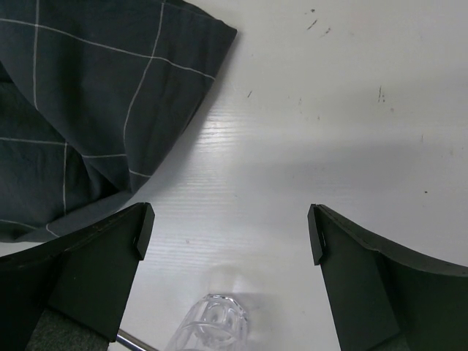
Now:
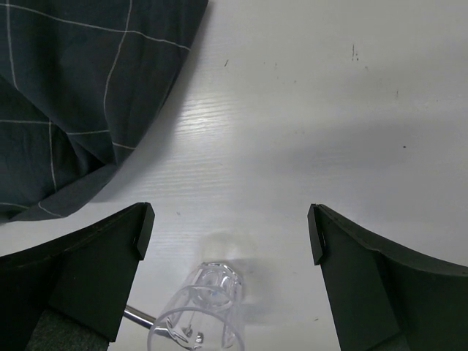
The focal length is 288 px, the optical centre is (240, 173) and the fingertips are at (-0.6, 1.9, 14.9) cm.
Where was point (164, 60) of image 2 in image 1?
[188, 88]
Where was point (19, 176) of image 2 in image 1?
[29, 197]
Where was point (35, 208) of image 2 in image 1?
[42, 231]
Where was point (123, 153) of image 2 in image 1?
[139, 181]
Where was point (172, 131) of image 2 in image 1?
[189, 157]
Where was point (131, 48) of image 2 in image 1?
[156, 74]
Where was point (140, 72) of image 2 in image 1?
[164, 99]
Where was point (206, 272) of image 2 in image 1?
[211, 304]
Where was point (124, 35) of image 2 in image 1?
[150, 61]
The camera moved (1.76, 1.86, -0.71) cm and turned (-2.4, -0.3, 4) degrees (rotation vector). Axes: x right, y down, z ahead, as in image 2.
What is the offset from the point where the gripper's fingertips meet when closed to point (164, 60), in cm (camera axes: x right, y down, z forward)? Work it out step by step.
Match in image 1: (188, 88)
Lens distortion: small
With the camera's turn undone = (188, 88) rotated by (2.4, 0.3, -4) degrees = (183, 79)
Disparity in x = 183 − 164 = 19 px
Pixels from centre = 183 − 240 = -57 px
Depth = (focal length × move right − pixels from centre × move ahead) ÷ disparity = (288 × 1.76 − (-57) × (-0.71)) ÷ 19 = (506.88 − 40.47) ÷ 19 = 466.41 ÷ 19 = 24.5 cm
Right of the camera = (x − centre x) × depth ÷ focal length = (164 − 240) × 24.5 ÷ 288 = -6.5 cm
Down from the camera = (y − centre y) × depth ÷ focal length = (60 − 173) × 24.5 ÷ 288 = -9.6 cm
Offset = (right, down, depth) − fingertips = (-6.5, -9.6, 24.5) − (-0.6, 1.9, 14.9) = (-5.9, -11.5, 9.6) cm
Is that point where the fingertips would close? no
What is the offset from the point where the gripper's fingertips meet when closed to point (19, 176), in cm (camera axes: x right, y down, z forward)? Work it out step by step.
Match in image 1: (29, 197)
Lens distortion: small
With the camera's turn undone = (29, 197) rotated by (2.4, 0.3, -4) degrees = (34, 199)
Disparity in y = 199 − 176 = 23 px
Pixels from centre = 199 − 173 = 26 px
Depth = (focal length × move down − pixels from centre × move ahead) ÷ disparity = (288 × 1.86 − 26 × (-0.71)) ÷ 23 = (535.68 − (-18.46)) ÷ 23 = 554.14 ÷ 23 = 24.1 cm
Right of the camera ≈ -18.8 cm
Down from the camera ≈ 0.3 cm
Offset = (right, down, depth) − fingertips = (-18.8, 0.3, 24.1) − (-0.6, 1.9, 14.9) = (-18.2, -1.6, 9.2) cm
Is that point where the fingertips would close? no
